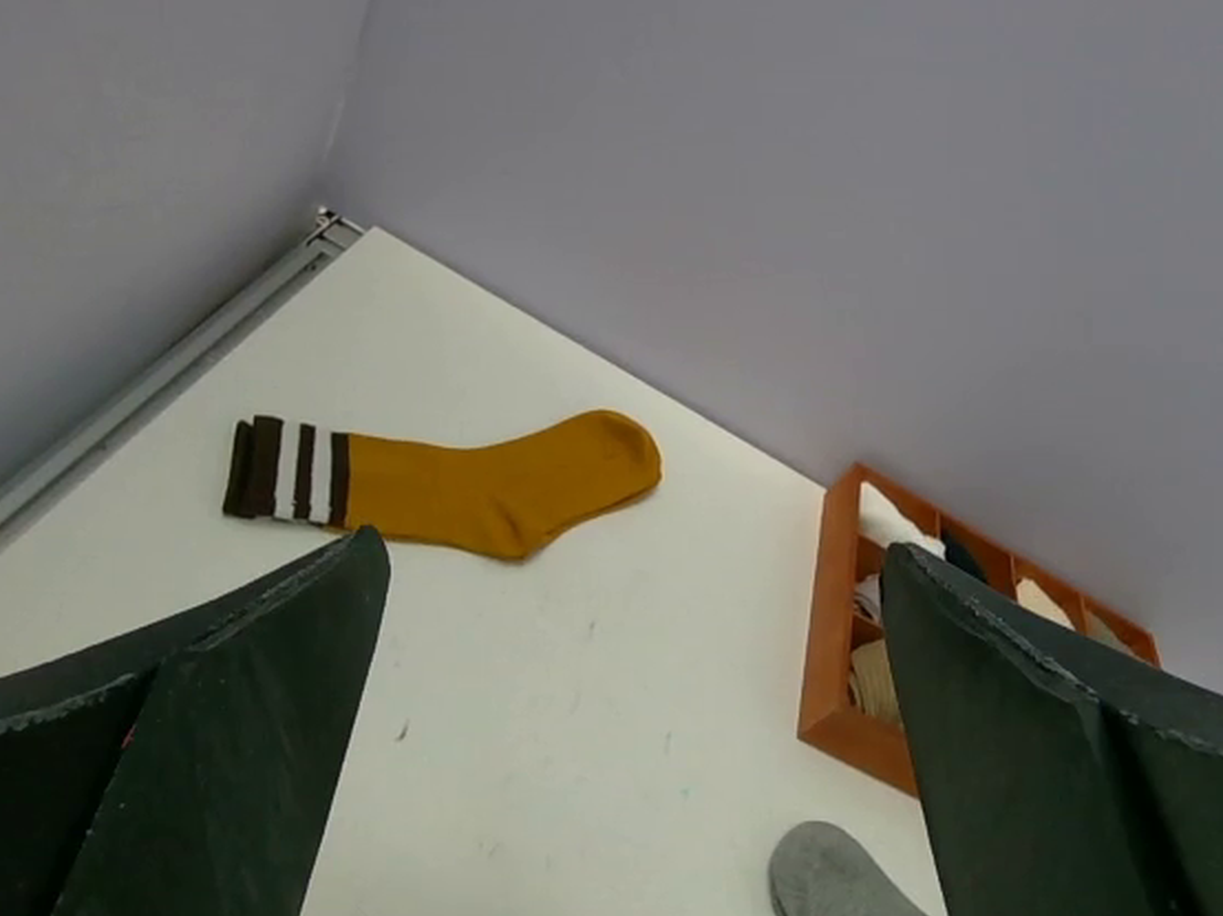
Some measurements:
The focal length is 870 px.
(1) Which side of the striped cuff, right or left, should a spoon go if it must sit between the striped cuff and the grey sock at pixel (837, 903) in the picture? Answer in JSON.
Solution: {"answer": "right"}
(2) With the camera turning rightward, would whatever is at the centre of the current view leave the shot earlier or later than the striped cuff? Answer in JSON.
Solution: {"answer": "later"}
